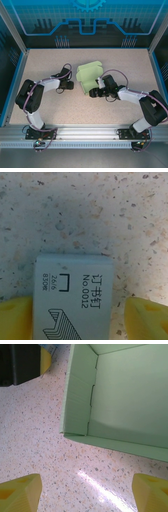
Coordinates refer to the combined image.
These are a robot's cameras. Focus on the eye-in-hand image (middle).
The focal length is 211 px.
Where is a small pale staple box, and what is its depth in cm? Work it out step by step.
Location: (72, 311)
Opposite edges: (33, 306), (110, 308)
Span in pixels = √((110 − 33)² + (308 − 306)²) = 77 px
Actual span ≈ 3.0 cm
Distance = focal length × actual span / span in pixels = 211 × 3.0 / 77 = 8.2 cm
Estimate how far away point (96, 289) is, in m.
0.081
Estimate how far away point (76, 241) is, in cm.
9.5
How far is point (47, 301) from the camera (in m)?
0.079
